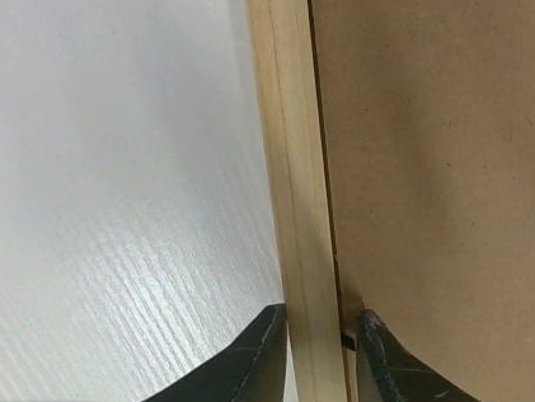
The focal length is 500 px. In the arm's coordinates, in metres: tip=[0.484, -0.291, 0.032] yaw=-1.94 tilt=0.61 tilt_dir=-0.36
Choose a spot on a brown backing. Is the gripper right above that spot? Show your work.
Brown backing: pixel (519, 102)
Where the gripper would land: (318, 323)
Gap right in the picture ≈ 0.054 m
Gap up in the picture ≈ 0.064 m
Picture right, in the arm's axes = (cos(yaw), sin(yaw)) = (cos(-1.94), sin(-1.94)) = (-0.361, -0.933)
Picture up, in the arm's axes = (-sin(yaw), cos(yaw)) = (0.933, -0.361)
Move = gap right · picture right + gap up · picture up = 0.054 · (-0.361, -0.933) + 0.064 · (0.933, -0.361) = (0.040, -0.073) m
New position = tip + move = (0.484, -0.291) + (0.040, -0.073) = (0.524, -0.364) m
Length of the move = √(0.040² + (-0.073)²) = 0.083 m
Lined up (within 0.02 m)? 0.083 ≥ 0.02, so no
